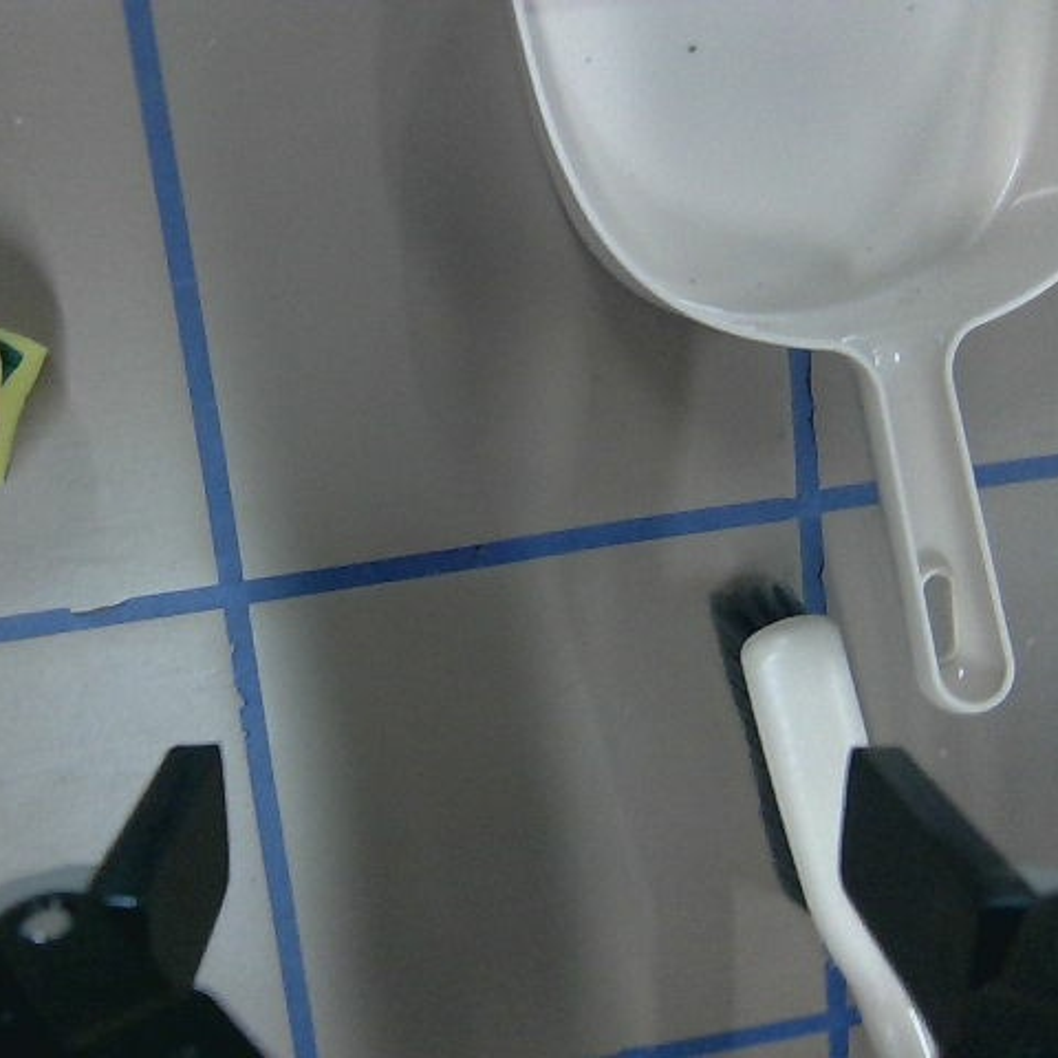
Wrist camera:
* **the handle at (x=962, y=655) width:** 3 centimetres.
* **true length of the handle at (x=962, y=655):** 13 centimetres.
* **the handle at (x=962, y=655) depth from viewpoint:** 35 centimetres.
